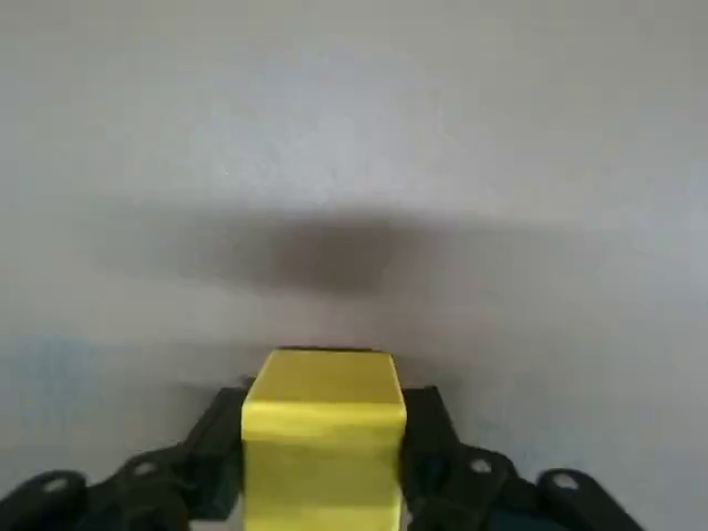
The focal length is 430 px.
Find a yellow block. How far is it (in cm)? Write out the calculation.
Location: (323, 425)
Edge pixels: (243, 440), (401, 440)
Span in pixels = 401 − 243 = 158 px
Physical span ≈ 4.4 cm
Depth = focal length × physical span / span in pixels = 430 × 4.4 / 158 = 12.0 cm
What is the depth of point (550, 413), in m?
0.186
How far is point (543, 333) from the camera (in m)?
0.181
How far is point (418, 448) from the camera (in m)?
0.107
